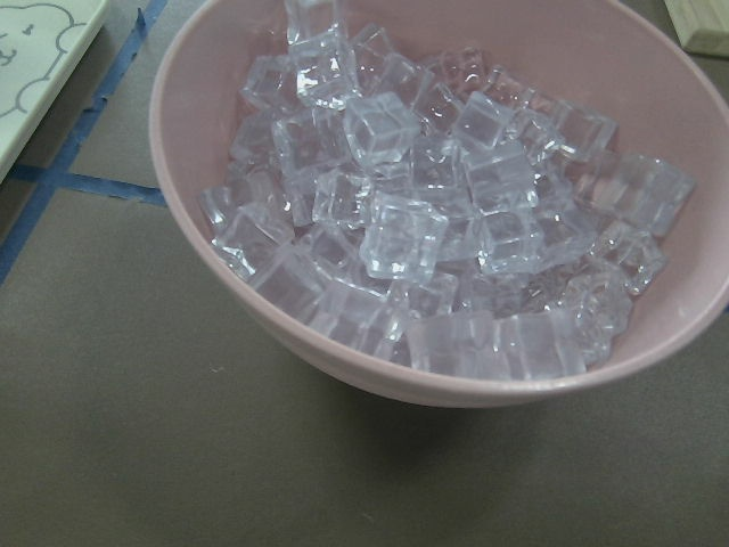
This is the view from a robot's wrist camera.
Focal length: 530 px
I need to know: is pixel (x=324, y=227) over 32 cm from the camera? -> no
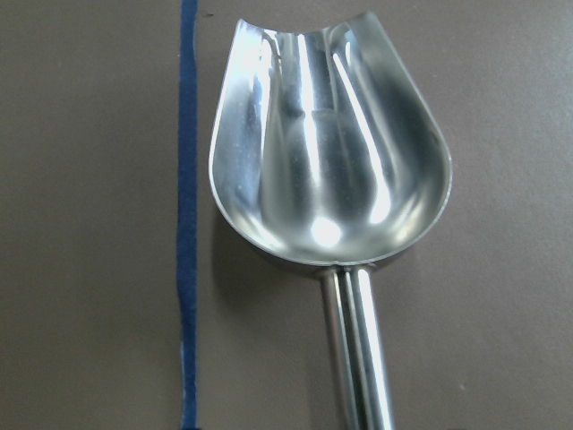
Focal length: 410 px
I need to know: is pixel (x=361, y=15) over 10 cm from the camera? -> yes
